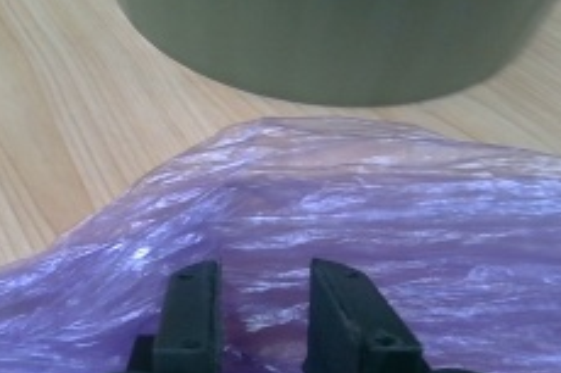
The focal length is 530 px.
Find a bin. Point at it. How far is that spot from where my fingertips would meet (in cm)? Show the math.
Where the fingertips would meet: pixel (260, 294), depth: about 11.2 cm
Bin: pixel (337, 32), depth: about 14.4 cm
Ahead = object depth - fingertip depth = 14.4 - 11.2 = 3.2 cm
Right of the fingertips: about 2.4 cm
Down from the fingertips: about -6.9 cm
Distance = sqrt(ahead^2 + right^2 + down^2) = sqrt(3.2^2 + 2.4^2 + (-6.9)^2) = 8.0 cm
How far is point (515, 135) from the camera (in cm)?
16.2
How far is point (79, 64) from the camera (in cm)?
17.3
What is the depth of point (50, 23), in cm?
18.4
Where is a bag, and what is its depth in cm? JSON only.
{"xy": [457, 252], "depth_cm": 11.5}
